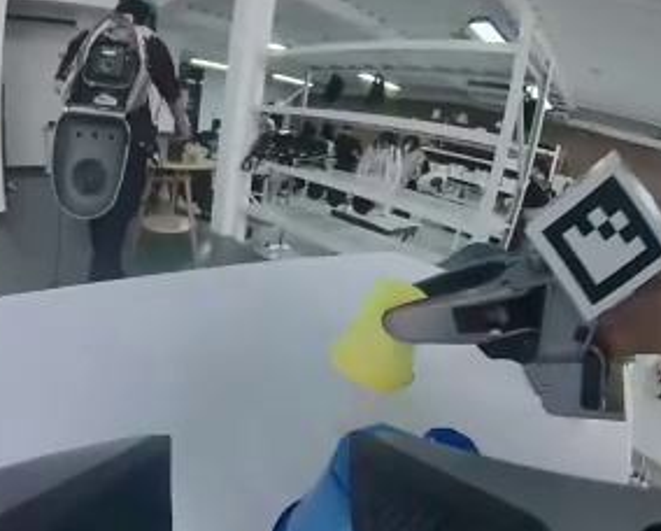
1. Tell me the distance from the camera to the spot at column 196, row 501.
0.23 m
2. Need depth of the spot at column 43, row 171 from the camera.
4.16 m
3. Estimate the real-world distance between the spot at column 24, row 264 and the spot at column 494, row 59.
3.05 m
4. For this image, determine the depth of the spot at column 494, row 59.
1.65 m
